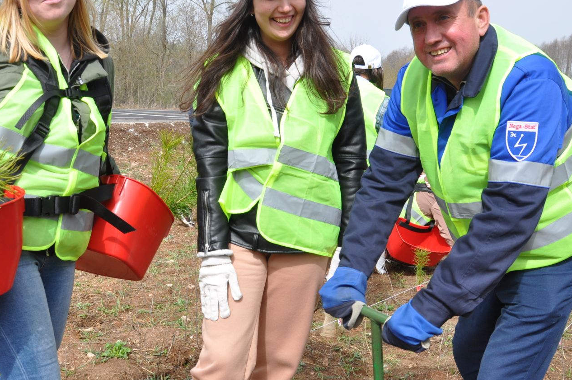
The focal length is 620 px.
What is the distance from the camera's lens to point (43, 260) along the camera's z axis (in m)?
1.90

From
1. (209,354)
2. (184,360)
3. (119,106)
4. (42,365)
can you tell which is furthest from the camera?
(119,106)

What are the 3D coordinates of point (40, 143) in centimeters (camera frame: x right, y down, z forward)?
(-75, -14, 184)

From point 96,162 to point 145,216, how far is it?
28 cm

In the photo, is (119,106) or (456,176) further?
(119,106)

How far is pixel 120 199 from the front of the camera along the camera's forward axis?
216cm

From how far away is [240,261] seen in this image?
7.20 feet

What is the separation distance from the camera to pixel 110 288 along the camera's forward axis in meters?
4.50

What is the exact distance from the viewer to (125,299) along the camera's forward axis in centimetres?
429

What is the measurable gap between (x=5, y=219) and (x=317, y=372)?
239 cm

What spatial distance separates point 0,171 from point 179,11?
27.7 m

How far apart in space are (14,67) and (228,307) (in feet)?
3.44

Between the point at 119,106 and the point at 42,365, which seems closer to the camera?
the point at 42,365

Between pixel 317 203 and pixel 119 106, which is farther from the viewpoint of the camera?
pixel 119 106

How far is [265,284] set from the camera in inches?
89.3

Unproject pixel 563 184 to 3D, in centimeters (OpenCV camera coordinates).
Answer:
(84, -2, 193)

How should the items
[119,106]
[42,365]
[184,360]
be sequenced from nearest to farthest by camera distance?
1. [42,365]
2. [184,360]
3. [119,106]

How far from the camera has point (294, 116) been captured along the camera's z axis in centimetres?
219

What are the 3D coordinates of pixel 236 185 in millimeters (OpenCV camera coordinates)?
(-179, -15, 2204)

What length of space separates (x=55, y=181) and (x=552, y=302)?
5.17 feet

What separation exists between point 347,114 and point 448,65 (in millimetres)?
549

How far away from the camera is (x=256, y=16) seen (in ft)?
7.27

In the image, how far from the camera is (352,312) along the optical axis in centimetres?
186
